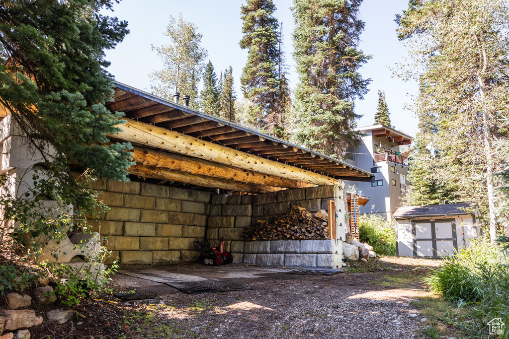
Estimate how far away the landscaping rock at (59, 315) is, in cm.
320.1
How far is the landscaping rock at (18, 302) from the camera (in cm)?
300.8
